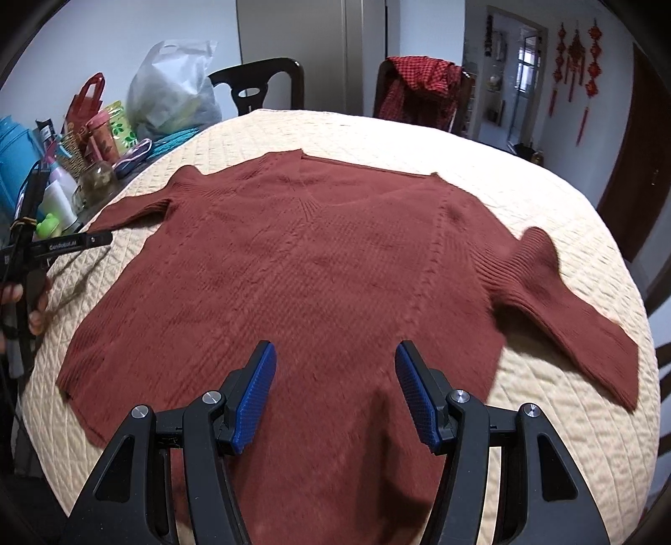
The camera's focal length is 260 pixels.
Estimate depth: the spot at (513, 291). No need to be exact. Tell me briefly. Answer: Roughly 15cm.
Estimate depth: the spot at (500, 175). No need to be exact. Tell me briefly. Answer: Roughly 33cm.
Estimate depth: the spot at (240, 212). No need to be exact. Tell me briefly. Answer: Roughly 26cm.
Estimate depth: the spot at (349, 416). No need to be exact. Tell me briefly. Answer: Roughly 13cm.
